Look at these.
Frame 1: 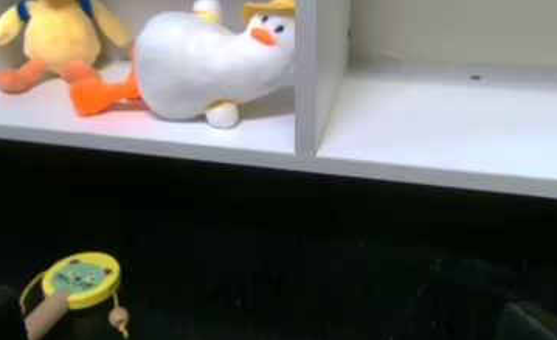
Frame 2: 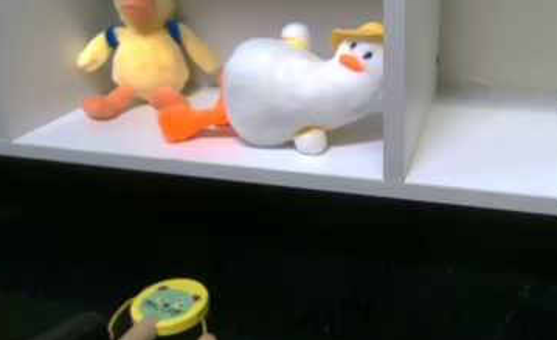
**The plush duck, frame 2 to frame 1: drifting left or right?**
left

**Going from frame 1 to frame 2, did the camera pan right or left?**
left

